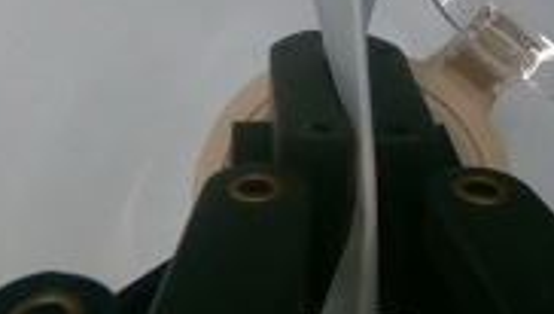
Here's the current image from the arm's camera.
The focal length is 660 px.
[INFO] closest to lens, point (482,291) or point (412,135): Point (482,291).
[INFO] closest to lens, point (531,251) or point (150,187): Point (531,251).
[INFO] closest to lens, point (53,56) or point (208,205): Point (208,205).
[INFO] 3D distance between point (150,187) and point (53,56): 67 millimeters.
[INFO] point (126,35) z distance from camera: 265 millimeters.
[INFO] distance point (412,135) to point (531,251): 25 millimeters.
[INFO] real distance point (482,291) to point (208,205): 31 millimeters.
